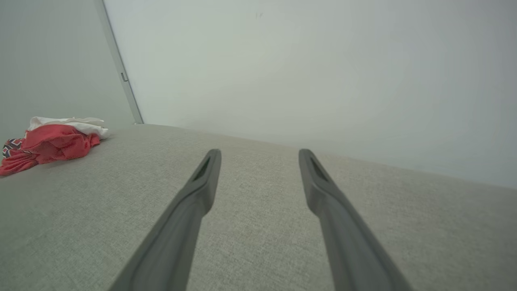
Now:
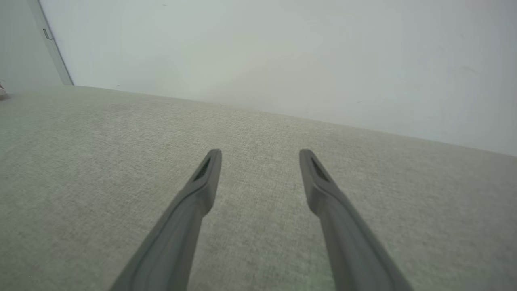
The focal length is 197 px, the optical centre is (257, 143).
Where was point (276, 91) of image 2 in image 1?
[330, 129]
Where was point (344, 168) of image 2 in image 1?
[427, 225]
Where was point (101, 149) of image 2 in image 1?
[217, 200]
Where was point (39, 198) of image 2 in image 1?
hidden
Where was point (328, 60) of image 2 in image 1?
[383, 102]
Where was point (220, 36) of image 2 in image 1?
[278, 82]
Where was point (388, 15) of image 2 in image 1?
[445, 63]
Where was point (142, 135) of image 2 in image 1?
[242, 186]
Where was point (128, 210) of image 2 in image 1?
[265, 261]
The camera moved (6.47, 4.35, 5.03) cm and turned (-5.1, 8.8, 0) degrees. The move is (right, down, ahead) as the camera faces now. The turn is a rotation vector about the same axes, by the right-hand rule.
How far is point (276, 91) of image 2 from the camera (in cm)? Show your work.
Same point in image 1: (330, 129)
Lens distortion: small
Without the rotation = (330, 129) rotated by (5.1, -8.8, 0) degrees = (298, 112)
Shift in x = 298 - 276 = 22 px
Pixels from centre = 298 - 257 = 41 px
Depth = (focal length * move right - pixels from centre * move ahead) / shift = (197 * 6.47 - 41 * 5.03) / 22 = (1274.59 - 206.23) / 22 = 1068.36 / 22 = 48.6 cm
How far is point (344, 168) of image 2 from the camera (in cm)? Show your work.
Same point in image 1: (427, 225)
Lens distortion: too large to triangulate
Depth by eye: about 17.4 cm
